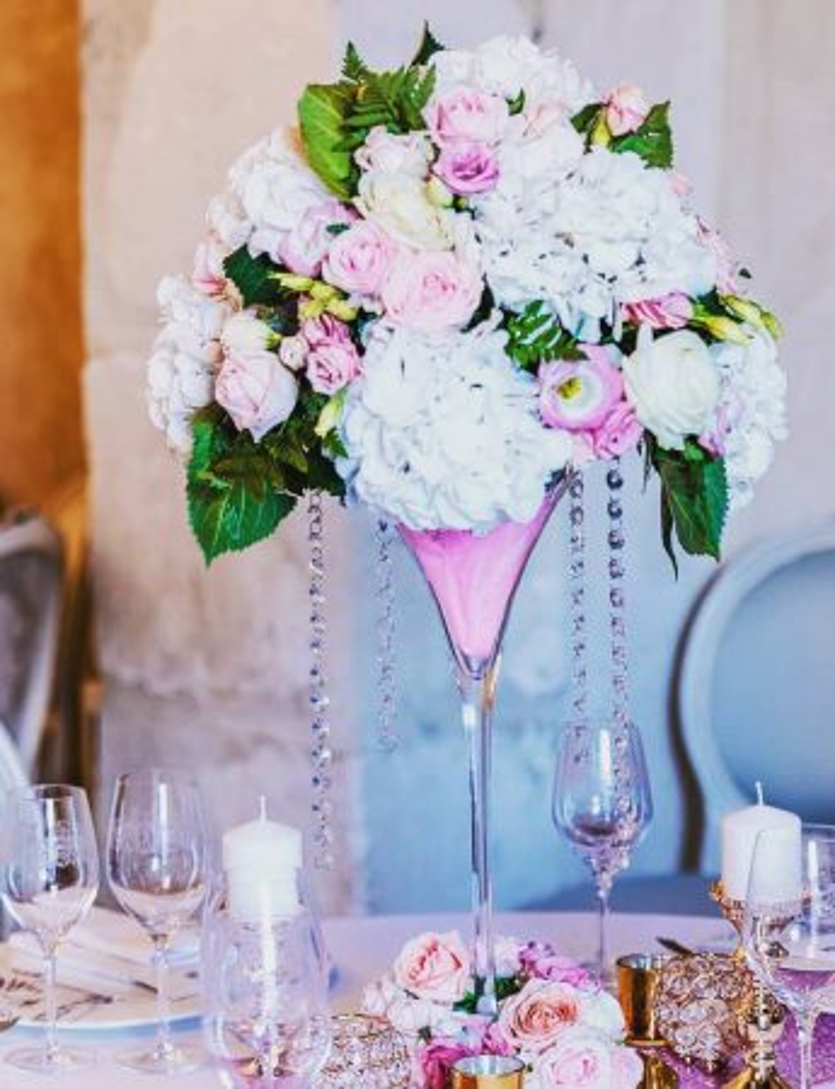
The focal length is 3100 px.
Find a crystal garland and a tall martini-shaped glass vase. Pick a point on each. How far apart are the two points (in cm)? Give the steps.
Crystal garland: at (318, 686), depth ≈ 225.3 cm
Tall martini-shaped glass vase: at (475, 654), depth ≈ 220.8 cm
Offset across the image ≈ 11.6 cm
Depth offset = 225.3 - 220.8 = 4.5 cm
Distance = √(offset across the image² + depth offset²) = √(11.6² + 4.5²) = 12.4 cm
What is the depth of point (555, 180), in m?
2.077
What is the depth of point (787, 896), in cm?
203.7
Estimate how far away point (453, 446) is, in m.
2.041
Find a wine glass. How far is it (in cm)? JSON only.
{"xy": [158, 884], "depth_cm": 227.0}
